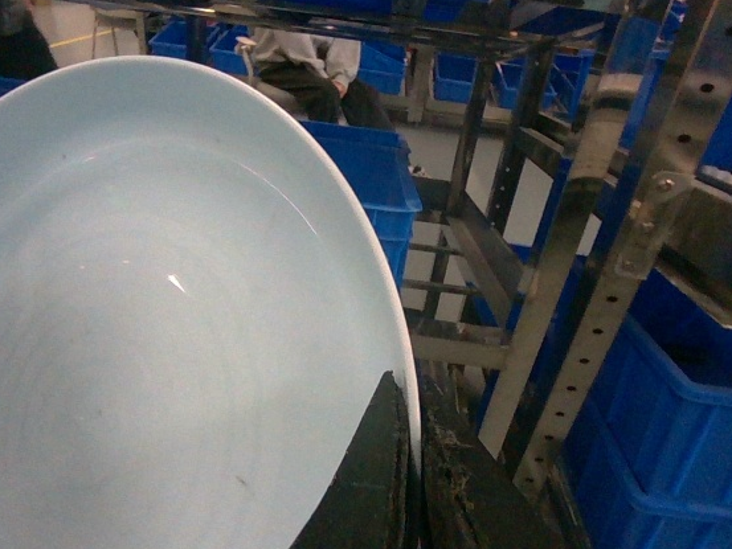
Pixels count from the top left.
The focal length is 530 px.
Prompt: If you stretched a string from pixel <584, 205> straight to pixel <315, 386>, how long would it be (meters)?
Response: 0.482

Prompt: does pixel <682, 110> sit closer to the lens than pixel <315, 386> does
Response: no

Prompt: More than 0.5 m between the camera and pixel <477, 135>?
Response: yes

